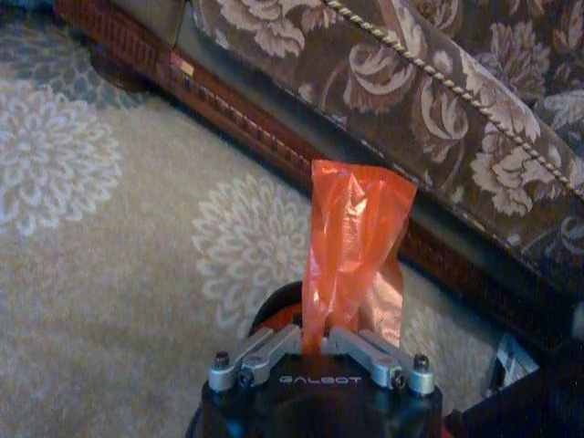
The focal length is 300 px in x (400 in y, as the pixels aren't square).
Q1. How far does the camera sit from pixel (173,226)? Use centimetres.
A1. 65.2 centimetres.

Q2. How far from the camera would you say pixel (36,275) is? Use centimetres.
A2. 47.6 centimetres.

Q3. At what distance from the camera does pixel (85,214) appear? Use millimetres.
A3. 567 millimetres.

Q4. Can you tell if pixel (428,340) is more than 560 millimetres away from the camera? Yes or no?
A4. Yes.

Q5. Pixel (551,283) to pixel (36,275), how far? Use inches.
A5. 45.0 inches.

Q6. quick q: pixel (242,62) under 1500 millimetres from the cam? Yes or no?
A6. Yes.

